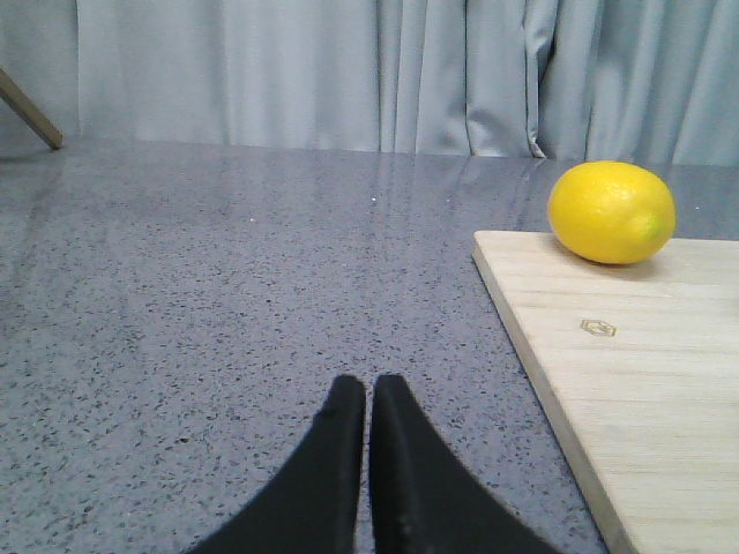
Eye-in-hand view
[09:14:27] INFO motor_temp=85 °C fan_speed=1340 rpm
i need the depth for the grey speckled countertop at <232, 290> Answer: Roughly 35.3 cm
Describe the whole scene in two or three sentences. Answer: A grey speckled surface fills most of the view, with a pale wooden board on the right and a rounded yellow object resting on it. A light grey curtain hangs in the background, and part of a brown object shows at the upper left. A dark, narrow gripper part reaches in from the bottom edge.
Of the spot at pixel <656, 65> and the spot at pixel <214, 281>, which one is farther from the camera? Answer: The spot at pixel <656, 65>
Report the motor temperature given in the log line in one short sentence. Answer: The motor temperature is 85 °C.
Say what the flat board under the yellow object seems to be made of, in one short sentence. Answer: It seems to be made of light-coloured wood.
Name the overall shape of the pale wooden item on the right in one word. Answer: Rectangular
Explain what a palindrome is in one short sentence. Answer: A palindrome is a word or phrase that reads the same forwards and backwards.
